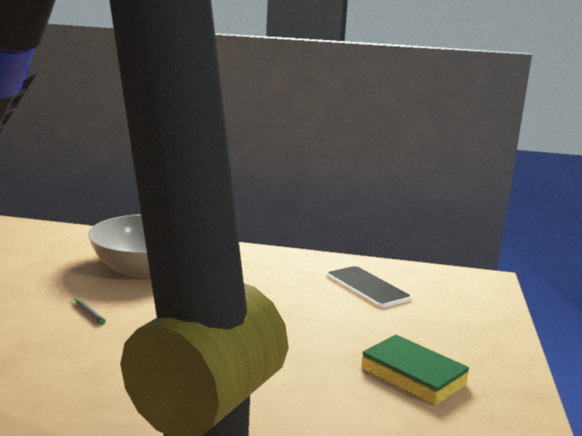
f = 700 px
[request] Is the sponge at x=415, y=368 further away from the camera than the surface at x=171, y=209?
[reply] yes
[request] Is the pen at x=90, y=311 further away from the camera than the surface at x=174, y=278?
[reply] yes
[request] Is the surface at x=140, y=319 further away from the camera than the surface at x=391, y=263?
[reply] no
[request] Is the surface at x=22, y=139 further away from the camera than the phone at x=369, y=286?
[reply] yes
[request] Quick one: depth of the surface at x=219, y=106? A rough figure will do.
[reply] 0.51 m
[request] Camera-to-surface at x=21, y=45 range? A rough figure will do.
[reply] 0.56 m
